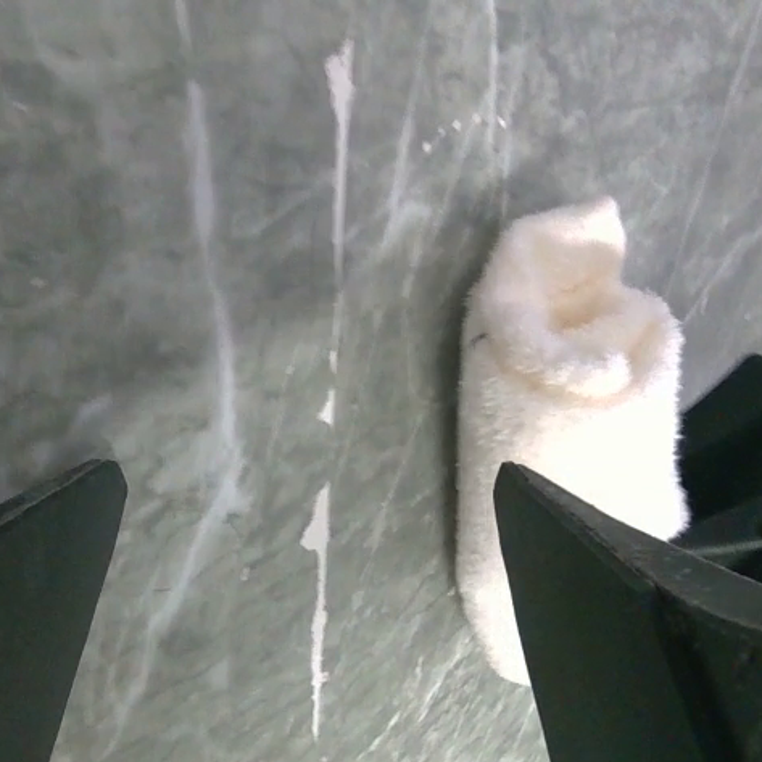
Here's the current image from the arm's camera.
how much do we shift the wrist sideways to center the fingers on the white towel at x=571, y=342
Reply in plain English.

To line the gripper up with the white towel, it needs to move 7.4 cm right.

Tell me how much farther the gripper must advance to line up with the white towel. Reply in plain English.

For the fingertips to be even with the white towel, the arm must advance 5.5 cm.

